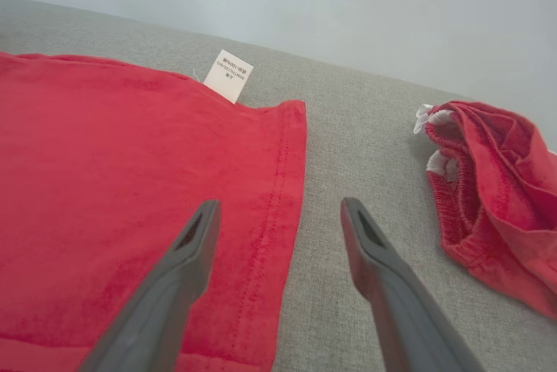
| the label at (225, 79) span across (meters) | 0.026 |
